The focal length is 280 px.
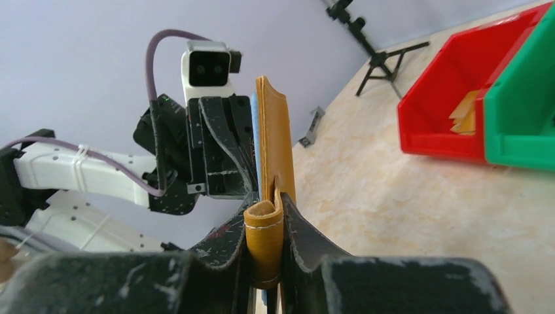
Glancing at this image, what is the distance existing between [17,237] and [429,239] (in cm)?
85.3

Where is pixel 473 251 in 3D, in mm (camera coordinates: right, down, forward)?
(187, 88, 267)

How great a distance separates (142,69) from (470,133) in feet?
2.333

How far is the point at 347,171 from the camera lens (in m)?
0.522

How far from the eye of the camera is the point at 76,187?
38.9 centimetres

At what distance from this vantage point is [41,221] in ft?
1.354

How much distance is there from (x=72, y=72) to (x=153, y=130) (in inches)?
19.69

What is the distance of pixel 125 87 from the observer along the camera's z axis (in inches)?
27.76

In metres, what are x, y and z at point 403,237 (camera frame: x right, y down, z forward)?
(0.150, 0.093, 0.336)

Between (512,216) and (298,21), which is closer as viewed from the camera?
(512,216)

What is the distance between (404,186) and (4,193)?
0.540 metres

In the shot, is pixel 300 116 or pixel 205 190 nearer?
pixel 205 190

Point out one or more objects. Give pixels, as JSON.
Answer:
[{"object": "card holder", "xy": [275, 131]}]

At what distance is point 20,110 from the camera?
0.649m

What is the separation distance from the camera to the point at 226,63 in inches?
11.44

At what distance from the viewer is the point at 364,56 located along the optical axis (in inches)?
34.64

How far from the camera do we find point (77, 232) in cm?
42.8

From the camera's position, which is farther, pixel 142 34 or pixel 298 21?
pixel 298 21
